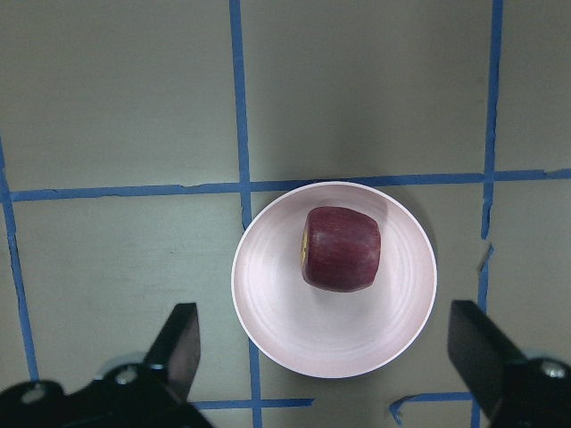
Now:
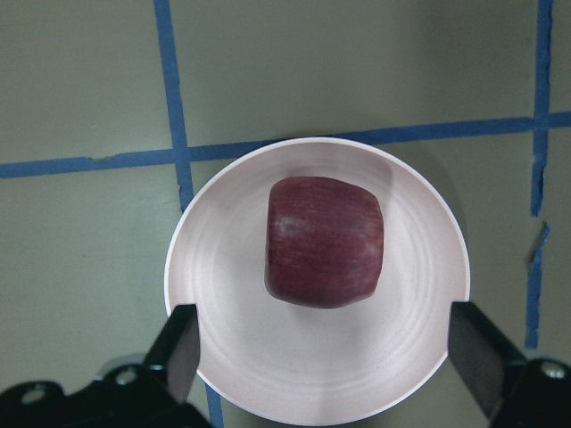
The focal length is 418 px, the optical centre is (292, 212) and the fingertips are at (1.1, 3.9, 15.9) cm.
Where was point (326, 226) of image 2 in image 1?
[345, 239]
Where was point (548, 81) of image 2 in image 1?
[493, 151]
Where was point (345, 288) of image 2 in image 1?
[355, 278]
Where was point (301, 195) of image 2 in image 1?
[329, 219]
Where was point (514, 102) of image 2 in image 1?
[471, 163]
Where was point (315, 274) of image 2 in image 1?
[337, 268]
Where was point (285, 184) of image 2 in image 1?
[319, 211]
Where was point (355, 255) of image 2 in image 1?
[362, 257]
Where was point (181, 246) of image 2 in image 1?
[243, 249]
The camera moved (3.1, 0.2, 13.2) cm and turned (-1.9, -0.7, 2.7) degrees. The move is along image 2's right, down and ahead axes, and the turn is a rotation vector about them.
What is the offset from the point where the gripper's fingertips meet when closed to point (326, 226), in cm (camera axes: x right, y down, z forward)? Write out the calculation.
In image 1: (345, 239)
Lens distortion: small
Corrected for the turn = (345, 239) rotated by (1.9, 0.7, -2.7) degrees = (351, 222)
Disparity in x = 351 - 326 = 25 px
Pixels from centre = 351 - 292 = 59 px
Depth = (focal length * move right - pixels from centre * move ahead) / disparity = (418 * 3.1 - 59 * 13.2) / 25 = (1295.8 - 778.8) / 25 = 517 / 25 = 20.7 cm
Right of the camera = (x - centre x) * depth / focal length = (326 - 292) * 20.7 / 418 = 1.7 cm
Down from the camera = (y - centre y) * depth / focal length = (226 - 212) * 20.7 / 418 = 0.7 cm
From the fingertips = (right, down, depth) - fingertips = (1.7, 0.7, 20.7) - (1.1, 3.9, 15.9) = (0.6, -3.2, 4.8) cm
Between the fingers? no
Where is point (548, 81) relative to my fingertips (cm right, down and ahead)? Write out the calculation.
In image 1: (493, 151)
Lens distortion: small
Corrected for the turn = (493, 151) rotated by (1.9, 0.7, -2.7) degrees = (497, 127)
Disparity in x = 497 - 548 = -51 px
Pixels from centre = 497 - 292 = 205 px
Depth = (focal length * move right - pixels from centre * move ahead) / disparity = (418 * 3.1 - 205 * 13.2) / (-51) = (1295.8 - 2706) / (-51) = -1410.2 / (-51) = 27.7 cm
Right of the camera = (x - centre x) * depth / focal length = (548 - 292) * 27.7 / 418 = 17.0 cm
Down from the camera = (y - centre y) * depth / focal length = (81 - 212) * 27.7 / 418 = -8.7 cm
From the fingertips = (right, down, depth) - fingertips = (17.0, -8.7, 27.7) - (1.1, 3.9, 15.9) = (15.9, -12.6, 11.8) cm
Between the fingers? no
